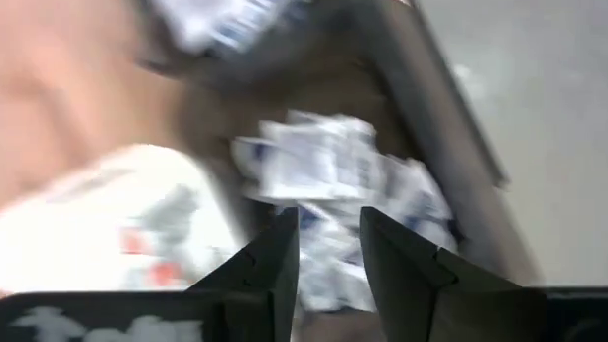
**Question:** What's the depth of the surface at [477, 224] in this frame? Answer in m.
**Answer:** 0.220 metres.

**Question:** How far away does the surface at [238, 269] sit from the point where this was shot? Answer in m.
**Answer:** 0.065 metres.

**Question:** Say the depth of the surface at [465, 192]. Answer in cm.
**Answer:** 22.0 centimetres.

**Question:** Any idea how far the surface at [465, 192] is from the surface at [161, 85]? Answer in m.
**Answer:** 0.237 metres.

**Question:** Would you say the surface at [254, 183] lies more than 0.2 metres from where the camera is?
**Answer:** Yep.

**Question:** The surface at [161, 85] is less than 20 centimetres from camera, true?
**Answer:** Nope.

